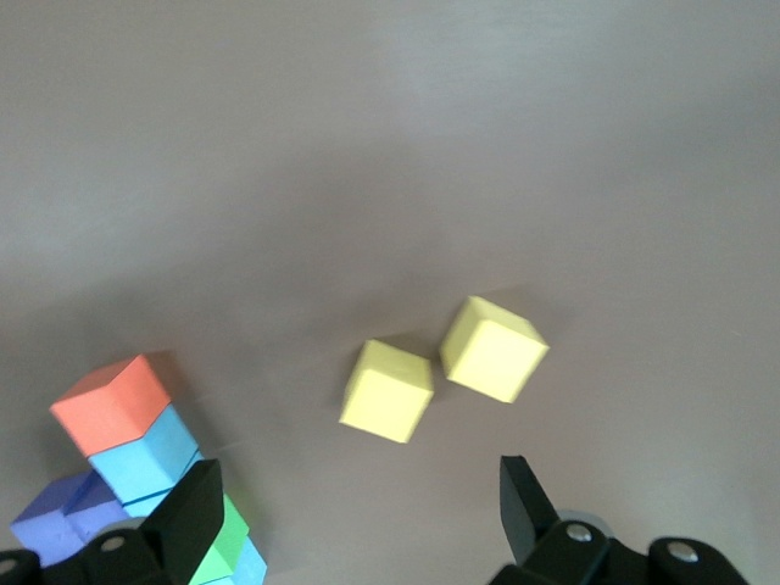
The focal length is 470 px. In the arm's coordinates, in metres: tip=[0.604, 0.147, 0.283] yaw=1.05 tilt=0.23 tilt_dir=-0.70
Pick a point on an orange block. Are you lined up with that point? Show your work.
Orange block: at (115, 402)
Going straight down, the gripper lands at: (390, 253)
Offset right in the image ~ -0.251 m
Offset up in the image ~ -0.122 m
Image right, in the arm's axes = (cos(yaw), sin(yaw)) = (cos(1.05), sin(1.05)) = (0.498, 0.867)
Image up, in the arm's axes = (-sin(yaw), cos(yaw)) = (-0.867, 0.498)
Move = offset right * image right + offset up * image up = -0.251 * (0.498, 0.867) + (-0.122) * (-0.867, 0.498) = (-0.019, -0.278) m
Target = tip + move = (0.604, 0.147) + (-0.019, -0.278) = (0.585, -0.131) m
Distance to move = sqrt((-0.019)**2 + (-0.278)**2) = 0.279 m
Lined up (within 0.02 m)? 0.279 >= 0.02, so no
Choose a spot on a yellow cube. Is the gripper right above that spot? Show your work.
Yellow cube: at (491, 347)
Going straight down, the gripper lands at: (390, 253)
Offset right in the image ~ 0.086 m
Offset up in the image ~ -0.067 m
Image right, in the arm's axes = (cos(yaw), sin(yaw)) = (cos(1.05), sin(1.05)) = (0.498, 0.867)
Image up, in the arm's axes = (-sin(yaw), cos(yaw)) = (-0.867, 0.498)
Move = offset right * image right + offset up * image up = 0.086 * (0.498, 0.867) + (-0.067) * (-0.867, 0.498) = (0.101, 0.041) m
Target = tip + move = (0.604, 0.147) + (0.101, 0.041) = (0.705, 0.188) m
Distance to move = sqrt(0.101**2 + 0.041**2) = 0.109 m
Lined up (within 0.02 m)? 0.109 >= 0.02, so no
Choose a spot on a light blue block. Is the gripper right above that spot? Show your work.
Light blue block: at (141, 468)
Going straight down, the gripper lands at: (390, 253)
Offset right in the image ~ -0.241 m
Offset up in the image ~ -0.196 m
Image right, in the arm's axes = (cos(yaw), sin(yaw)) = (cos(1.05), sin(1.05)) = (0.498, 0.867)
Image up, in the arm's axes = (-sin(yaw), cos(yaw)) = (-0.867, 0.498)
Move = offset right * image right + offset up * image up = -0.241 * (0.498, 0.867) + (-0.196) * (-0.867, 0.498) = (0.050, -0.307) m
Target = tip + move = (0.604, 0.147) + (0.050, -0.307) = (0.654, -0.160) m
Distance to move = sqrt(0.050**2 + (-0.307)**2) = 0.311 m
Lined up (within 0.02 m)? 0.311 >= 0.02, so no
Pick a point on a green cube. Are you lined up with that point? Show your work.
Green cube: at (221, 561)
Going straight down, the gripper lands at: (390, 253)
Offset right in the image ~ -0.181 m
Offset up in the image ~ -0.317 m
Image right, in the arm's axes = (cos(yaw), sin(yaw)) = (cos(1.05), sin(1.05)) = (0.498, 0.867)
Image up, in the arm's axes = (-sin(yaw), cos(yaw)) = (-0.867, 0.498)
Move = offset right * image right + offset up * image up = -0.181 * (0.498, 0.867) + (-0.317) * (-0.867, 0.498) = (0.185, -0.315) m
Target = tip + move = (0.604, 0.147) + (0.185, -0.315) = (0.789, -0.168) m
Distance to move = sqrt(0.185**2 + (-0.315)**2) = 0.365 m
Lined up (within 0.02 m)? 0.365 >= 0.02, so no
